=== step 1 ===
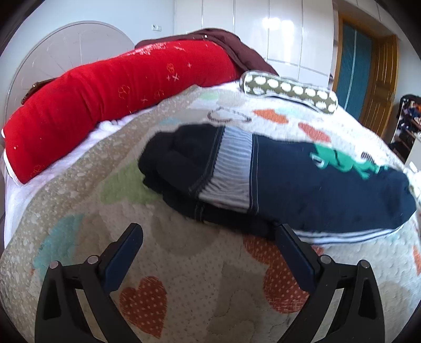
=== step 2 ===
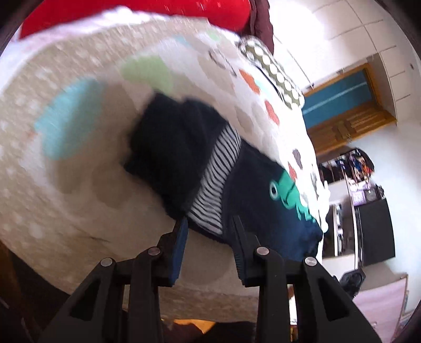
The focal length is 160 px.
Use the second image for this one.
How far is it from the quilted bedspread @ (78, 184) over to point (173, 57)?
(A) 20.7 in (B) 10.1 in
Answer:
B
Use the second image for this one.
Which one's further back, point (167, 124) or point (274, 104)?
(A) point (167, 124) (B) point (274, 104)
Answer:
B
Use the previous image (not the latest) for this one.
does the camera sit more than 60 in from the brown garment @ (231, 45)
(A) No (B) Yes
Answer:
A
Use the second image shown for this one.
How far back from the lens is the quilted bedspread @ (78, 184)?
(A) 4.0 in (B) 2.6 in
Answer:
A
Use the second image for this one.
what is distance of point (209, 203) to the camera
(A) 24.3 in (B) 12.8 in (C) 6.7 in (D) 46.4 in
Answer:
C
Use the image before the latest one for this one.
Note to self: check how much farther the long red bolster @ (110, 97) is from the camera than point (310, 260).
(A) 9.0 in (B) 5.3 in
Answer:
A
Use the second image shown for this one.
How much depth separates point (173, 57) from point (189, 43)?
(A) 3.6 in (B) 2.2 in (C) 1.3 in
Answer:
B
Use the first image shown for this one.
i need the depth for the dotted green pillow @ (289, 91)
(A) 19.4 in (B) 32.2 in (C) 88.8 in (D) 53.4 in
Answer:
A
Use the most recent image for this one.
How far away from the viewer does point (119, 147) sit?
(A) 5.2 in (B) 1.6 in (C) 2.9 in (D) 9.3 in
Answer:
A
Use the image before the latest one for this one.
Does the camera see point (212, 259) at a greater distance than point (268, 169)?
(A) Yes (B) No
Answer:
B
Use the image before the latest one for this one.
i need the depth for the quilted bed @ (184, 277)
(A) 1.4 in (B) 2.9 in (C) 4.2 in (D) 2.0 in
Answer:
C
